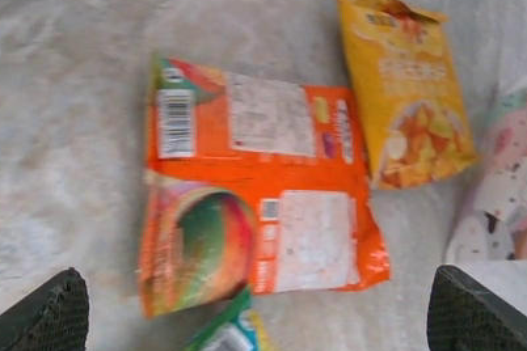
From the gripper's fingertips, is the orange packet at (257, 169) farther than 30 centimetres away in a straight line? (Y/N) N
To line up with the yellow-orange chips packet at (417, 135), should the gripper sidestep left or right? right
